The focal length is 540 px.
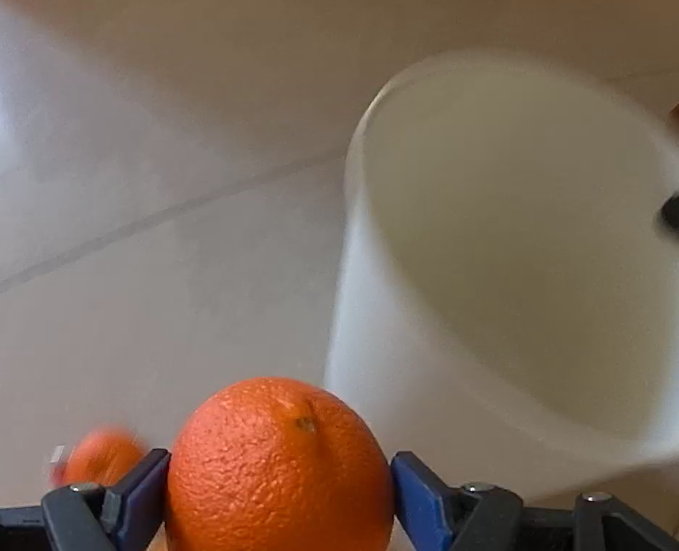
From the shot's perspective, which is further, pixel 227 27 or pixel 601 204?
pixel 227 27

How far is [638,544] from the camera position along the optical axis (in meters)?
0.076

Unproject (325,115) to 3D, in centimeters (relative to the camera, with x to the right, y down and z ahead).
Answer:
(-1.5, -20.5, 66.3)

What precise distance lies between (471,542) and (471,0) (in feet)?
3.455

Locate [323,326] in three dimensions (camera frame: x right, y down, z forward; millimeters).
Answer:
(-15, 47, 498)

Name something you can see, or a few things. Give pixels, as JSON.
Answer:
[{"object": "white bucket", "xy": [529, 296]}]

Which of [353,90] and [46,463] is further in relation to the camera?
[353,90]

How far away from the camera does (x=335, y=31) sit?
78.0cm

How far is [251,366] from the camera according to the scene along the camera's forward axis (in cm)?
46.6

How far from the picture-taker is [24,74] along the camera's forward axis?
65.8cm

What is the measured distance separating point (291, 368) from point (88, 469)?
0.650ft

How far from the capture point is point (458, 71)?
28.7 cm

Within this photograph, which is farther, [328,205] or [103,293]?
[328,205]

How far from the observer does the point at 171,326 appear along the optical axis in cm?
47.5

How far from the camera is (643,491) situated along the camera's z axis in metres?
0.446

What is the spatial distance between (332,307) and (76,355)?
24.6 cm

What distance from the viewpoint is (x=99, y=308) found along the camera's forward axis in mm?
473

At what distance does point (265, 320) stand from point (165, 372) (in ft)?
0.343
